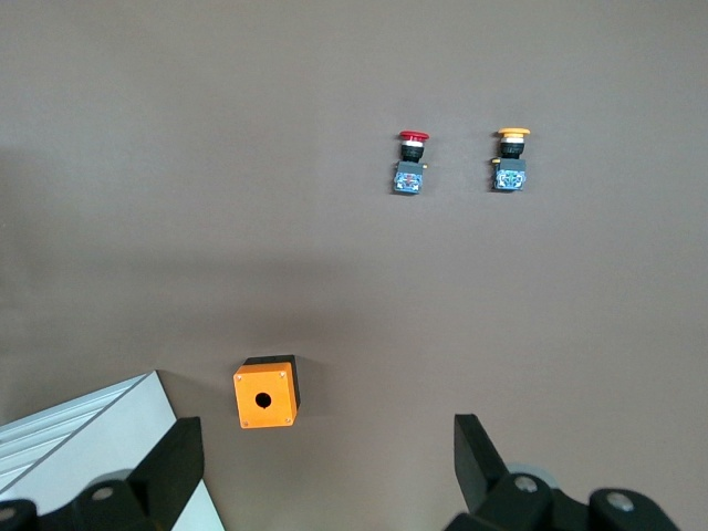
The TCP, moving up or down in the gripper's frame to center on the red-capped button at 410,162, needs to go 149 mm up.
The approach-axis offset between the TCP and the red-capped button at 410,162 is 406 mm.
